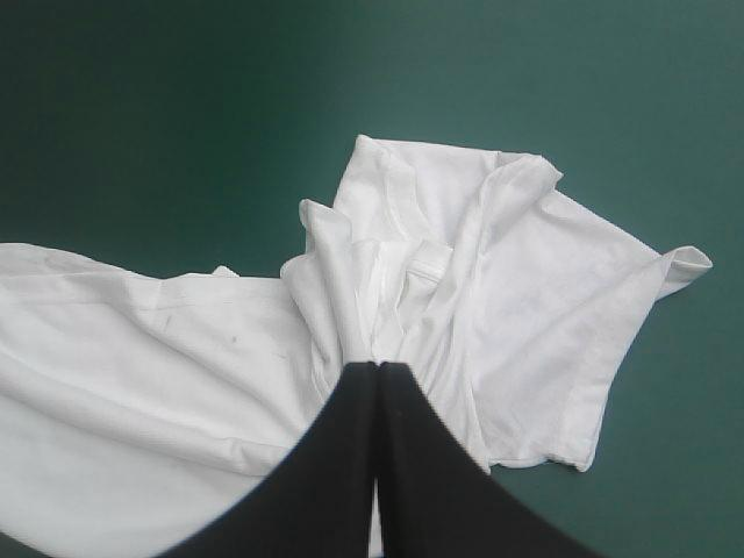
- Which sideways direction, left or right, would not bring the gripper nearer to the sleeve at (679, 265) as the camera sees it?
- left
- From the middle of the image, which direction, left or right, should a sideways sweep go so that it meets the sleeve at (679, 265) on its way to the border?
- right
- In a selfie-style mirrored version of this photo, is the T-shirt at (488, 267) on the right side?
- no
